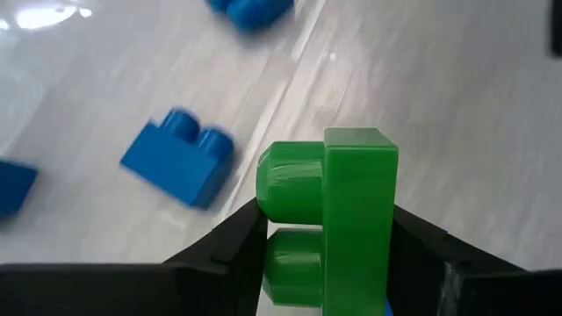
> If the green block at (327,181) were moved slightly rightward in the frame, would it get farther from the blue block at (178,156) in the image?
yes
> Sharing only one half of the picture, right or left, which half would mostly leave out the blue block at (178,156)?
right
